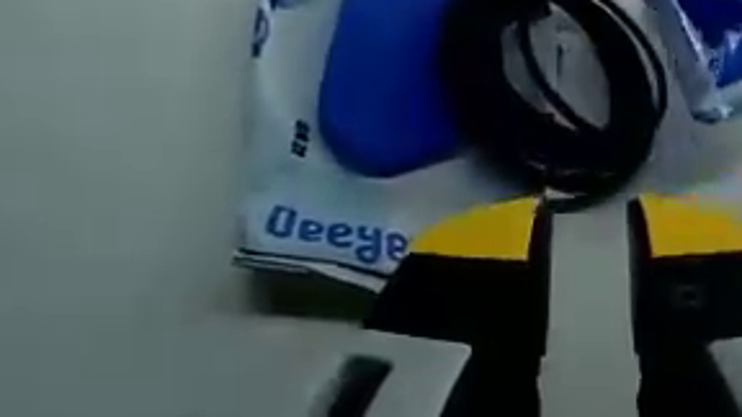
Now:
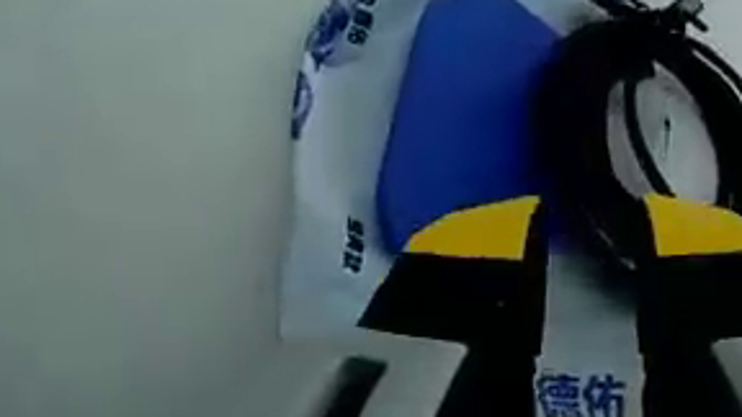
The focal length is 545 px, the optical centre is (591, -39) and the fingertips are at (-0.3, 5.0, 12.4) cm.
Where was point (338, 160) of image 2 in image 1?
[289, 77]
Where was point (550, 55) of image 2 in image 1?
out of view
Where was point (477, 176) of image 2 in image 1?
[399, 88]
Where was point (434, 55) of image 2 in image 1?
out of view
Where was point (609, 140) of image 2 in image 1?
[507, 61]
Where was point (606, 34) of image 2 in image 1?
out of view
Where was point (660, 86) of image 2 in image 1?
[555, 22]
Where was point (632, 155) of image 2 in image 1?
[529, 76]
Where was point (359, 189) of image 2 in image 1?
[306, 96]
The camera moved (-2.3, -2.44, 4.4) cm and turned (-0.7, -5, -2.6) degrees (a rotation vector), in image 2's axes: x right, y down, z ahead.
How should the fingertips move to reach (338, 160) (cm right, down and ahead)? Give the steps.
In image 1: (289, 77)
Lens distortion: too large to triangulate
Estimated depth ≈ 14.6 cm
Right of the camera ≈ -7.7 cm
Down from the camera ≈ 6.1 cm
From the fingertips = (right, down, depth) − fingertips = (-7.7, 6.1, 14.6) − (-0.3, 5.0, 12.4) = (-7.4, 1.1, 2.2) cm
Is that point where the fingertips would close? no
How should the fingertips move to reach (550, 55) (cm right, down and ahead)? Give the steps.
In image 1: out of view, so can't triangulate
Estimated depth ≈ 19.8 cm
Right of the camera = (x − centre x) × depth ÷ focal length = (550 − 591) × 19.8 ÷ 545 = -1.5 cm
Down from the camera = (y − centre y) × depth ÷ focal length = (55 − (-39)) × 19.8 ÷ 545 = 3.4 cm
From the fingertips = (right, down, depth) − fingertips = (-1.5, 3.4, 19.8) − (-0.3, 5.0, 12.4) = (-1.2, -1.6, 7.4) cm
Is that point where the fingertips would close? no
